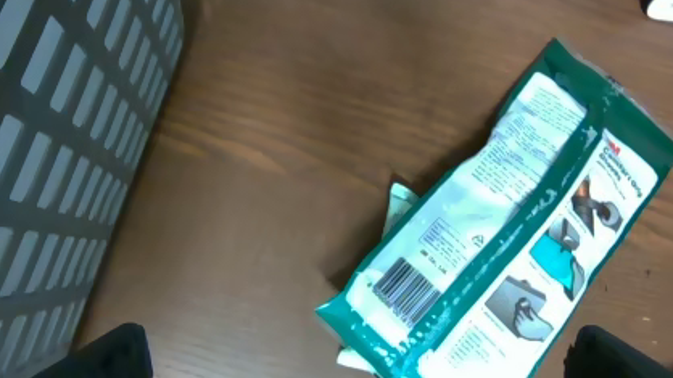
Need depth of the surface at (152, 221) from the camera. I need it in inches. 15.1 in.
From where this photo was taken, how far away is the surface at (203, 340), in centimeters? 37.2 cm.
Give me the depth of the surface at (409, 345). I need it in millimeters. 340 mm.
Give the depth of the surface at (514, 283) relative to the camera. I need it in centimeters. 35.2 cm.
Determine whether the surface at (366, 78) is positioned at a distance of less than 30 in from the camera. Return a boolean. True
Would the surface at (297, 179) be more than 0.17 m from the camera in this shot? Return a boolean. True
